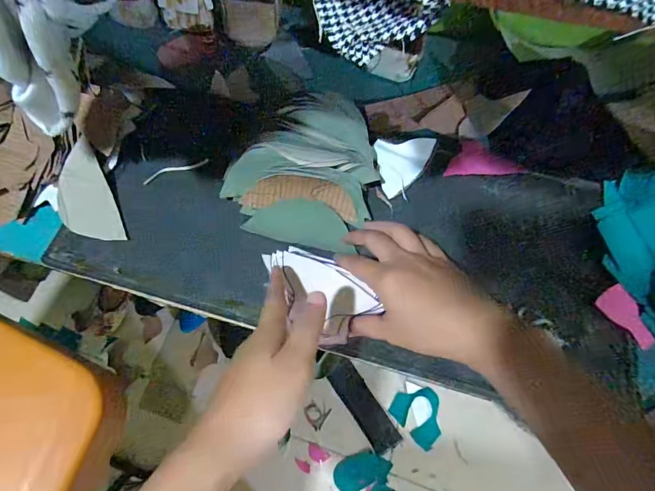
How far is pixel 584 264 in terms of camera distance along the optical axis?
14.75 inches

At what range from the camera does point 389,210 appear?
1.273ft

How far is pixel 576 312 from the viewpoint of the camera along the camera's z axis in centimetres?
35.4

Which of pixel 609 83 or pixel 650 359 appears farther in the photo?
pixel 609 83

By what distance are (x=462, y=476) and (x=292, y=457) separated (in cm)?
37.1

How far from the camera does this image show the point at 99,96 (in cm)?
37.5

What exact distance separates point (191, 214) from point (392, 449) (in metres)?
0.734

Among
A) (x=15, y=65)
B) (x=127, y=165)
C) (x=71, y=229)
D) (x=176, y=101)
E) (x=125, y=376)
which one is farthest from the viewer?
(x=125, y=376)

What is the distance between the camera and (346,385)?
901 mm

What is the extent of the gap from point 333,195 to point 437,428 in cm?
73.9

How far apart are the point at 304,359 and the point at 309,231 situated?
18.0 cm

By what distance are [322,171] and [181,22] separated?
326 millimetres

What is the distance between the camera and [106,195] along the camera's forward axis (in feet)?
1.187

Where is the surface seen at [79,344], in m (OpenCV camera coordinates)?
(-0.625, 0.249, 0.901)

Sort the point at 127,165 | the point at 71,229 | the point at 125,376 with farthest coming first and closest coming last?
the point at 125,376, the point at 127,165, the point at 71,229

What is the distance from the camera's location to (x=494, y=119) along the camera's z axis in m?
0.454

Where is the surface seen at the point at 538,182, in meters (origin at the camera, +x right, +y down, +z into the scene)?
(0.217, -0.066, 0.415)

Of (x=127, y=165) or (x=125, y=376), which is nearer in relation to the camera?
(x=127, y=165)

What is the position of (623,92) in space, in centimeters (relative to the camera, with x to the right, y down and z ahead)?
(32.3, -16.9, 44.9)

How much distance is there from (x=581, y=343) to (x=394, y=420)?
621mm

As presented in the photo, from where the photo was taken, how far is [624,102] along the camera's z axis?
1.473ft

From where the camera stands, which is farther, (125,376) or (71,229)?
(125,376)

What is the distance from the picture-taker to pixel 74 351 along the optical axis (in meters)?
0.880
